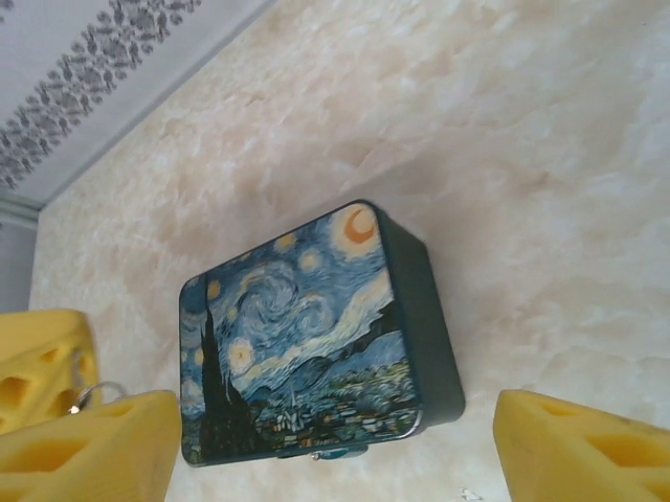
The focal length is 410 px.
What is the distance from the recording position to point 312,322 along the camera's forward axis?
0.234m

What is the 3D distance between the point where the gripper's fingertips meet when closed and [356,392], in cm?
12.1

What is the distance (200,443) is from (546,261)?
0.242 meters

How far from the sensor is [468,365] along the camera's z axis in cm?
25.3

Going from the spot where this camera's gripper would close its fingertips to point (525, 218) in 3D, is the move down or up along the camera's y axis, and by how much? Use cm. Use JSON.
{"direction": "up", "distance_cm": 5.9}

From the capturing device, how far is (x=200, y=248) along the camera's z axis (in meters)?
0.432

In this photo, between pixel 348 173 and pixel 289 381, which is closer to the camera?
pixel 289 381

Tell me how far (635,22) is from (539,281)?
16.9 cm

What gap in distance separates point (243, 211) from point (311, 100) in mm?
126

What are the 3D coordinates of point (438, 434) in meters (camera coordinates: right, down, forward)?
(0.063, 0.111, 0.253)

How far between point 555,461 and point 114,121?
2.335 ft

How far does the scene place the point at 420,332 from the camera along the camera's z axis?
0.711 feet

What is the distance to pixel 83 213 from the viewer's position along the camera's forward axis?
61.8cm

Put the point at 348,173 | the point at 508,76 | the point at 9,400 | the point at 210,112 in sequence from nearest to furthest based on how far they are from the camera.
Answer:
the point at 9,400 < the point at 508,76 < the point at 348,173 < the point at 210,112

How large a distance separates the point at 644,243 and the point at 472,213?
0.314ft

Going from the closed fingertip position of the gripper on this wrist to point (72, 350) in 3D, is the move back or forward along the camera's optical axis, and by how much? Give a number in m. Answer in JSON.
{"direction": "forward", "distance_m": 0.052}

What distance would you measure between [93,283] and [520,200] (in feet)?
1.736

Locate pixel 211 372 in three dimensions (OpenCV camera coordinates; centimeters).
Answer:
(-8.1, 7.8, 27.1)

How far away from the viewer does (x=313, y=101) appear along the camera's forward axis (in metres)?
0.390

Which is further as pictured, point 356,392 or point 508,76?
point 508,76

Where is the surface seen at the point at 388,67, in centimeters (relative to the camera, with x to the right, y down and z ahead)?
(4.6, -16.0, 34.9)

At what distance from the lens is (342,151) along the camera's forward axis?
354mm

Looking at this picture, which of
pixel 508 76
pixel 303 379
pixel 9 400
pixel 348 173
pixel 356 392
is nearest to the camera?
pixel 9 400

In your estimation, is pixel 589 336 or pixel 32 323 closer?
pixel 32 323

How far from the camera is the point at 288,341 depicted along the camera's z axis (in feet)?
0.790

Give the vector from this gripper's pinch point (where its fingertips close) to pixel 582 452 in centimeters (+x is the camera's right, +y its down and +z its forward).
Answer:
(3.8, -0.4, -2.9)

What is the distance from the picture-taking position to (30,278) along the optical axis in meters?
0.710
